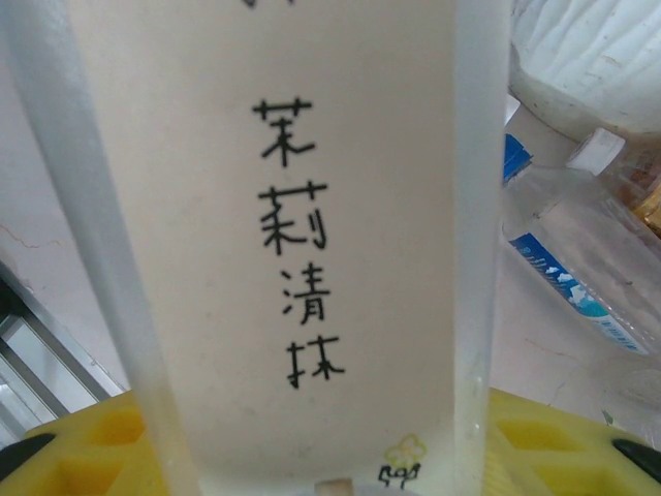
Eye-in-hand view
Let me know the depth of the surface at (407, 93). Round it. Approximately 5 cm.
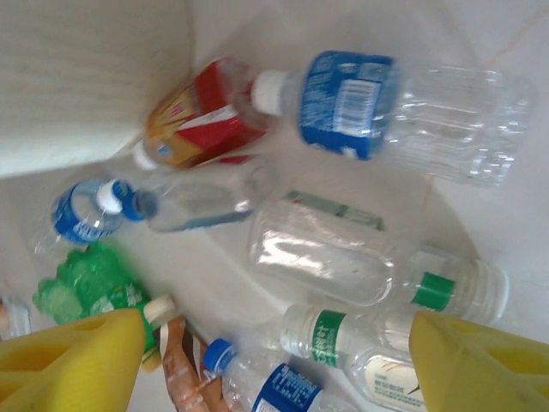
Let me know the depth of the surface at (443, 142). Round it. Approximately 18 cm.
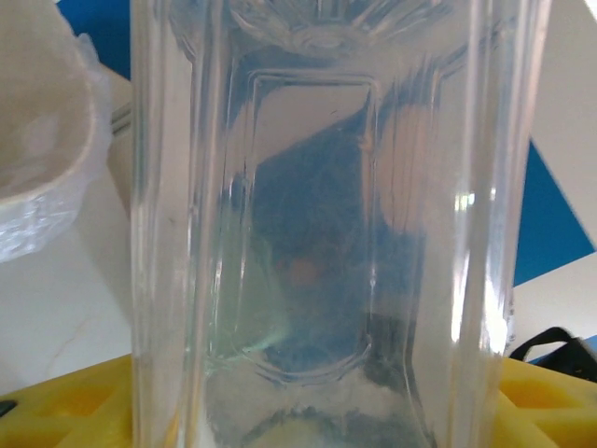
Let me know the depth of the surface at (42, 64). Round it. Approximately 24 cm.
